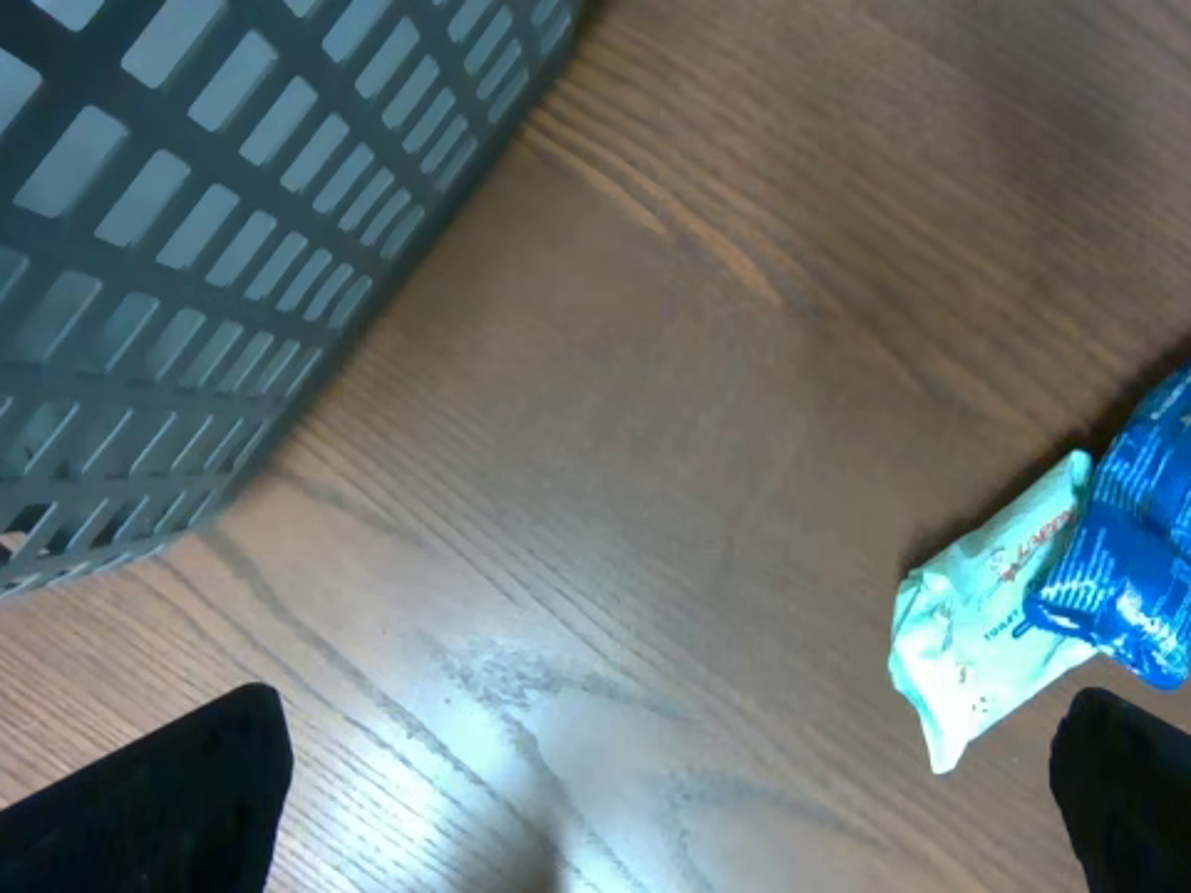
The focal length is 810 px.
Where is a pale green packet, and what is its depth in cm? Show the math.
Position in the image: (971, 661)
Opposite edges: (955, 543), (1059, 673)
Span in pixels = sqrt((1059 - 955)**2 + (673 - 543)**2) = 166 px
True span ~ 6.5 cm
Distance = focal length * true span / span in pixels = 810 * 6.5 / 166 = 31.7 cm
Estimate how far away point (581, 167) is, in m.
0.382
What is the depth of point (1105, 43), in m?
0.371
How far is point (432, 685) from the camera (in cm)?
37.2
